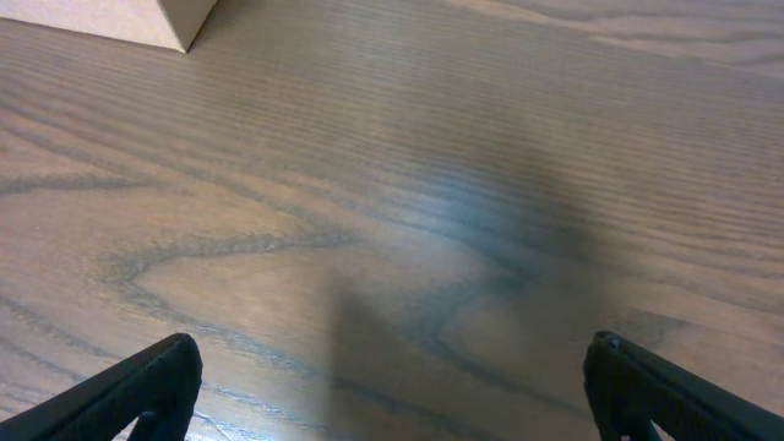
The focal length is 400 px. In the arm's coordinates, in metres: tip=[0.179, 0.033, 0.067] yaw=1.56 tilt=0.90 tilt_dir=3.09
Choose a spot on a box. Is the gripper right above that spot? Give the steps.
Box: at (148, 22)
Going straight down, the gripper lands at: (379, 387)
Error right in the image ≈ -0.133 m
Error up in the image ≈ 0.186 m
Image right, in the arm's axes = (cos(yaw), sin(yaw)) = (cos(1.56), sin(1.56)) = (0.011, 1.000)
Image up, in the arm's axes = (-sin(yaw), cos(yaw)) = (-1.000, 0.011)
Move = error right × image right + error up × image up = -0.133 × (0.011, 1.000) + 0.186 × (-1.000, 0.011) = (-0.187, -0.131) m
Target = tip + move = (0.179, 0.033) + (-0.187, -0.131) = (-0.008, -0.098) m
Length of the move = √((-0.187)² + (-0.131)²) = 0.228 m
Lined up (within 0.02 m)? 0.228 ≥ 0.02, so no
